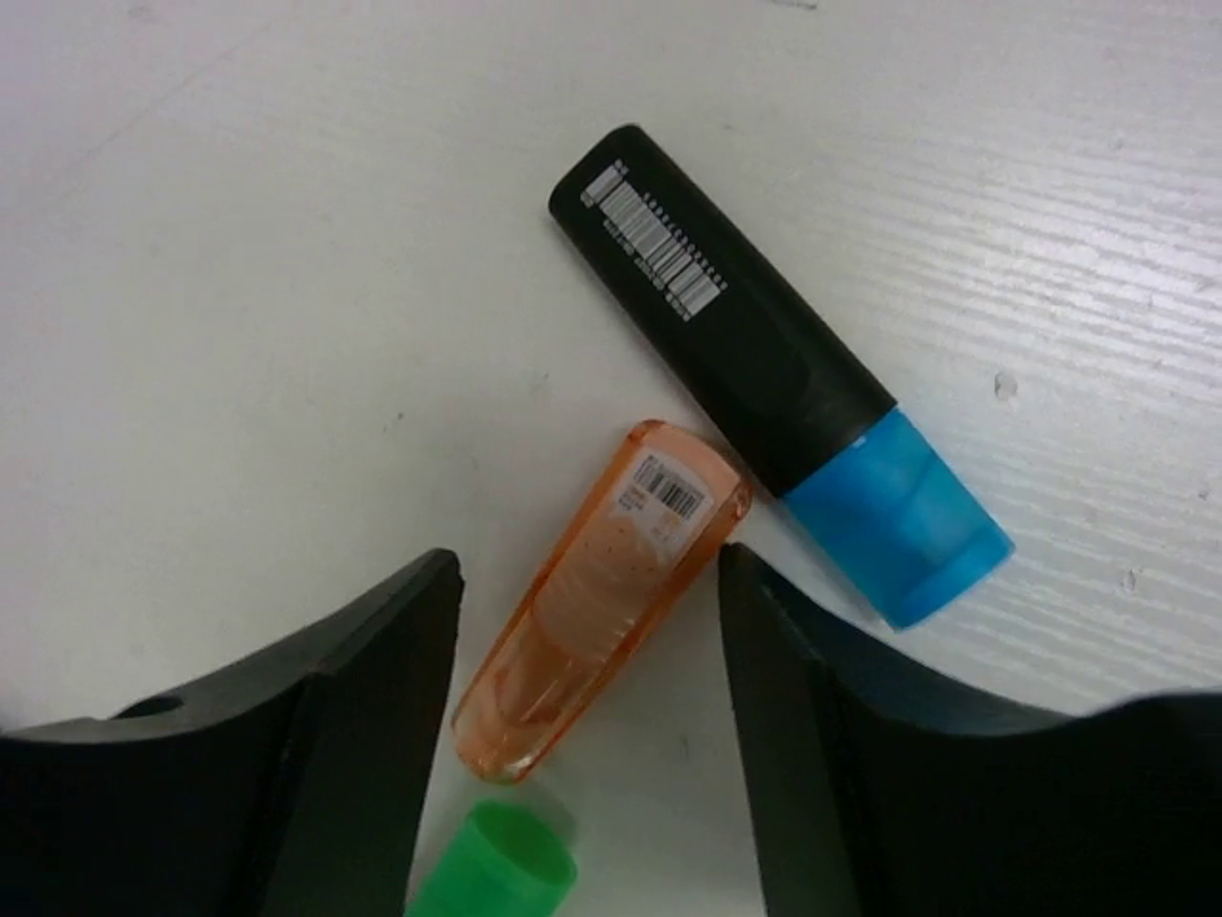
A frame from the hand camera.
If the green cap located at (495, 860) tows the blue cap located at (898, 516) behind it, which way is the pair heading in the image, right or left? left
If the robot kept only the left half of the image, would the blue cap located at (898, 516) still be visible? no
